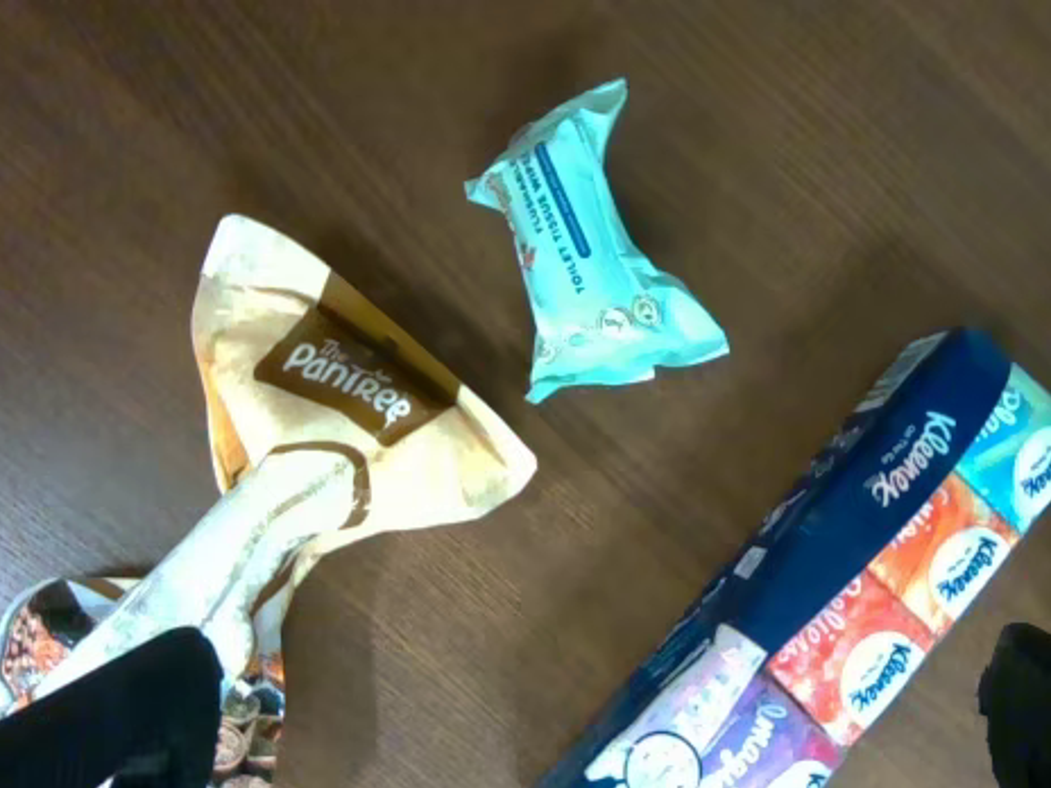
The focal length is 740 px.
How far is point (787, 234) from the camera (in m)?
0.35
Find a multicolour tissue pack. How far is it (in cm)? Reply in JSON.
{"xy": [857, 592], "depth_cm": 27.5}
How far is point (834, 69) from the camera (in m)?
0.36
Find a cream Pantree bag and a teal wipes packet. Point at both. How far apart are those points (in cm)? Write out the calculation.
Cream Pantree bag: pixel (325, 408), depth ≈ 26.9 cm
Teal wipes packet: pixel (592, 245), depth ≈ 28.2 cm
Offset in the image plane ≈ 11.6 cm
Depth offset = 28.2 − 26.9 = 1.3 cm
Distance = √(offset in the image plane² + depth offset²) = √(11.6² + 1.3²) = 11.7 cm
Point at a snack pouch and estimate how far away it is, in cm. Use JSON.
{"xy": [41, 657], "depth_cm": 27.5}
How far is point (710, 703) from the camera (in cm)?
26.1
